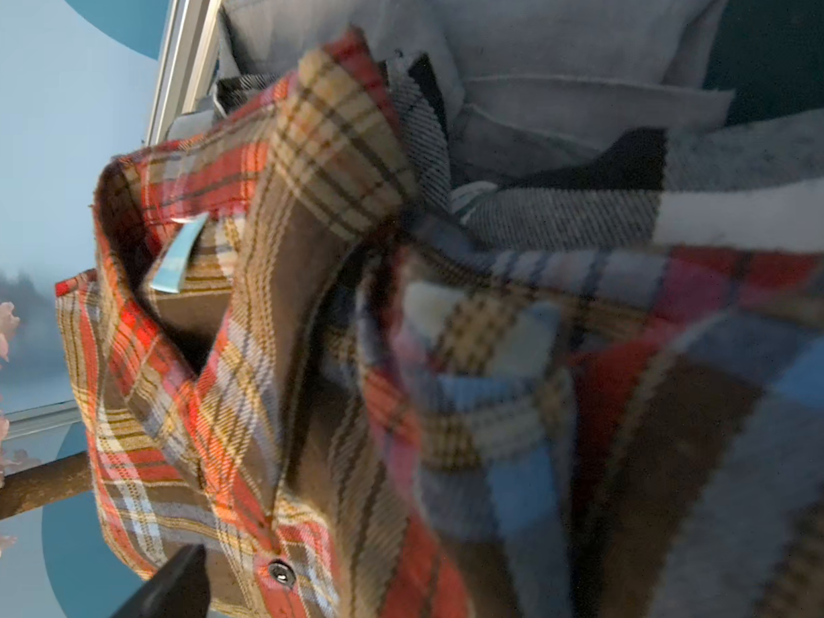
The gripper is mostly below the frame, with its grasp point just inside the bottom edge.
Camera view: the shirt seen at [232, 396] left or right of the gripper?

Left.

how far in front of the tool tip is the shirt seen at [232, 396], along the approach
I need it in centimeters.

3.7 centimeters.

